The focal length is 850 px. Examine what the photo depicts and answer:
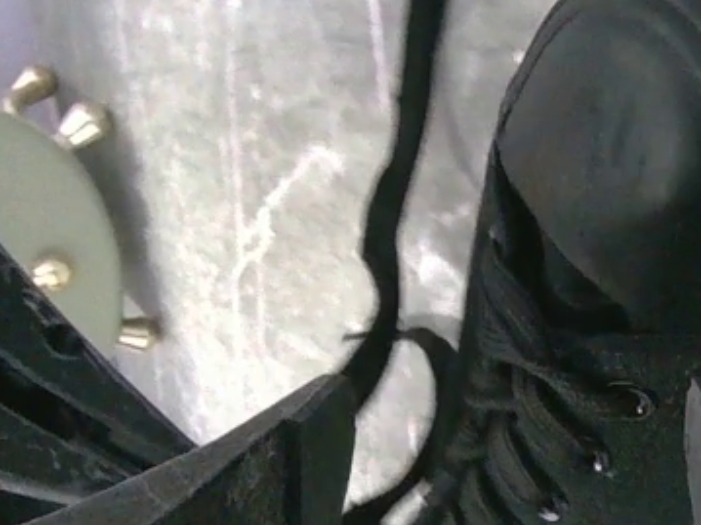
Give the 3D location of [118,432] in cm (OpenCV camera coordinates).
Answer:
(-5.2, 4.0, 21.2)

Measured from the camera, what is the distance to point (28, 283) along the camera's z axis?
8.55 inches

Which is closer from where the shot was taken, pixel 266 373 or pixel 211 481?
pixel 211 481

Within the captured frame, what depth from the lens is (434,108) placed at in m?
0.250

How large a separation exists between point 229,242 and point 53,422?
0.241 m

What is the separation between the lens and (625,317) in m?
0.140

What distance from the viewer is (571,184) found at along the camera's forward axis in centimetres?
14.3

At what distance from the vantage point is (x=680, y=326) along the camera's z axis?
5.16 inches

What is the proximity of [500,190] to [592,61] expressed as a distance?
0.035 m

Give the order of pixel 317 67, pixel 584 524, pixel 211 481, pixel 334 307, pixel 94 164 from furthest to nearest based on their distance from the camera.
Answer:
pixel 94 164 → pixel 334 307 → pixel 317 67 → pixel 584 524 → pixel 211 481

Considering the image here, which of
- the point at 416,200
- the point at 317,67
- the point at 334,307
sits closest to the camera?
the point at 416,200

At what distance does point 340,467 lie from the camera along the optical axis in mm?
147

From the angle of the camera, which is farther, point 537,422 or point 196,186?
point 196,186

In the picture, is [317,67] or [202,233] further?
[202,233]

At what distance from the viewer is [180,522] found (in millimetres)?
92

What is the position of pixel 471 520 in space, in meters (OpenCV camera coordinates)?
(0.026, 0.056, 0.183)

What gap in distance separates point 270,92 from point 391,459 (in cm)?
15.4

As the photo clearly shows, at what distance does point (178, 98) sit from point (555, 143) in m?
0.330

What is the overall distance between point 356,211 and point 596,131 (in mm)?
181

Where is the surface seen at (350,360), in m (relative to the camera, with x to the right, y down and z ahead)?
(0.001, 0.039, 0.351)

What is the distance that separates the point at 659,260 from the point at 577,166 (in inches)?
0.89

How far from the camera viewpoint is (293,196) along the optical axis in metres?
0.360

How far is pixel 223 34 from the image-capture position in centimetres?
37.3
